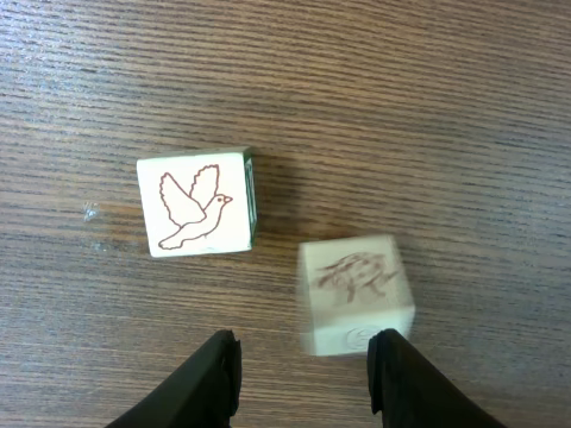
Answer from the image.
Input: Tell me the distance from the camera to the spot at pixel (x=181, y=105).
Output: approx. 5.4 in
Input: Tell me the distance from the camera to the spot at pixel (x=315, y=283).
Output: approx. 4.9 in
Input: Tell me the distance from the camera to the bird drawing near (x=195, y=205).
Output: approx. 4.5 in
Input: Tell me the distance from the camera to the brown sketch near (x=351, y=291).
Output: approx. 4.8 in
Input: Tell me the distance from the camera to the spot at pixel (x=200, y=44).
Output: approx. 5.3 in
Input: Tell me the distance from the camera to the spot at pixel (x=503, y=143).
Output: approx. 5.6 in
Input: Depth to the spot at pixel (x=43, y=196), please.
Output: approx. 5.7 in
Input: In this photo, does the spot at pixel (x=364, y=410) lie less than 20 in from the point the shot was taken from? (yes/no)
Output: yes
